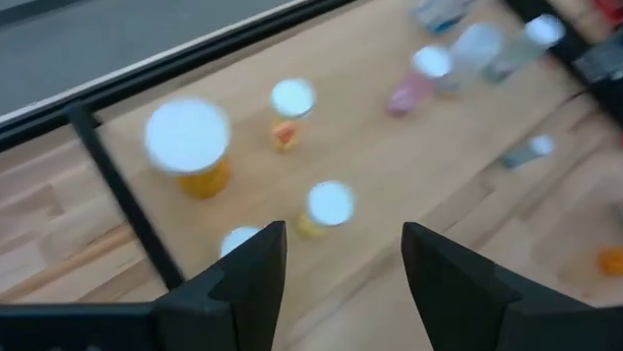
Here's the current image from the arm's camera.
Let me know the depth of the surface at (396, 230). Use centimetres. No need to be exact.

It's roughly 25 cm from the lens.

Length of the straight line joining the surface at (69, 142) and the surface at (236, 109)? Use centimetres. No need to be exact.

The distance is about 24 cm.

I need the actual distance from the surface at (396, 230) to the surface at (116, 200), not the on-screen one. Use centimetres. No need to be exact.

It comes to 19 cm.

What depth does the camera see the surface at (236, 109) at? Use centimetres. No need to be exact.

Around 27 cm.

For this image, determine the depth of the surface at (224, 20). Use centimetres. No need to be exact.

143 cm from the camera.

